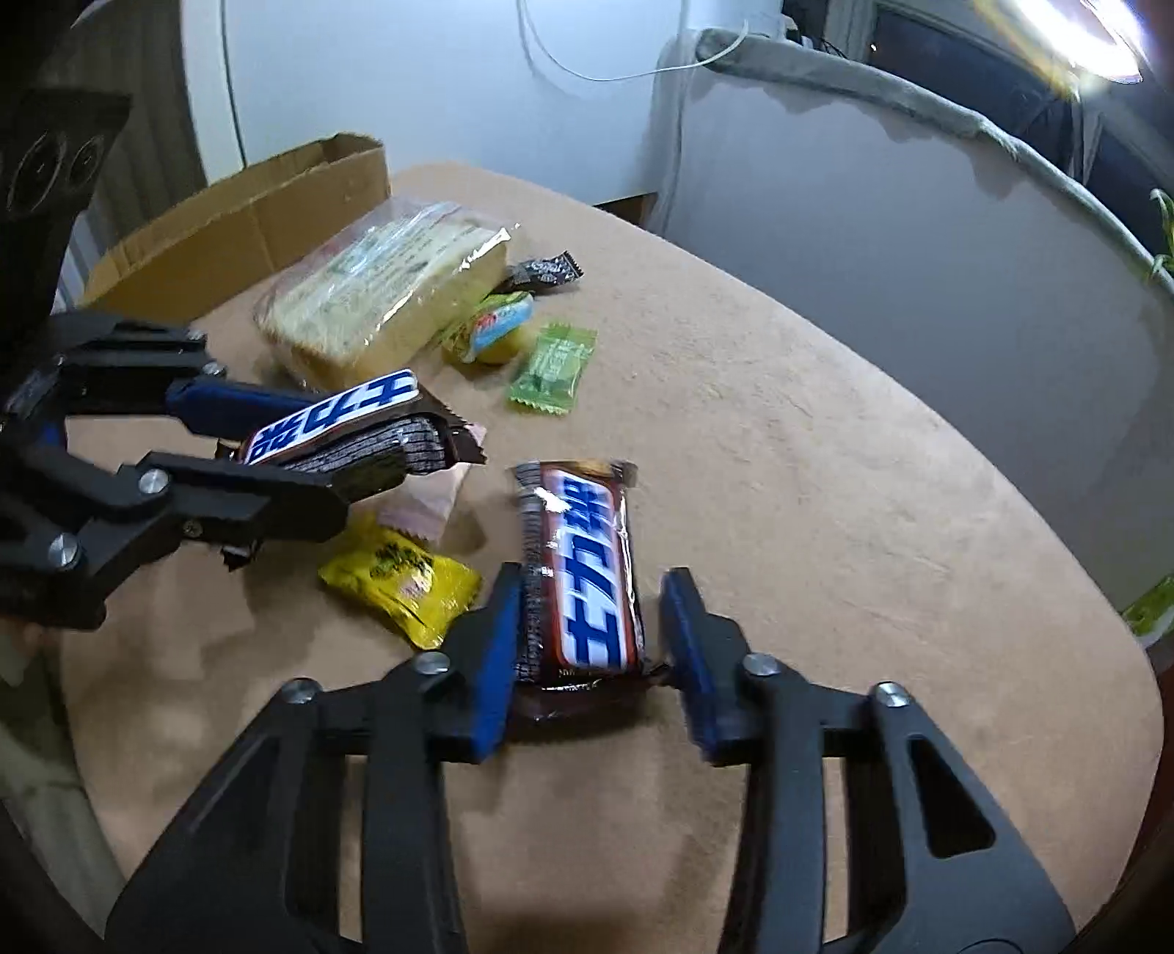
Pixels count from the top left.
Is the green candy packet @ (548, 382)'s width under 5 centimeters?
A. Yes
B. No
A. Yes

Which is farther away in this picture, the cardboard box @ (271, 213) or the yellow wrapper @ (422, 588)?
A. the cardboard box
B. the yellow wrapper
A. the cardboard box

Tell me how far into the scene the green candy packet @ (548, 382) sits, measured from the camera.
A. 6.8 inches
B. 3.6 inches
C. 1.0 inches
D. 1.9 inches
A. 6.8 inches

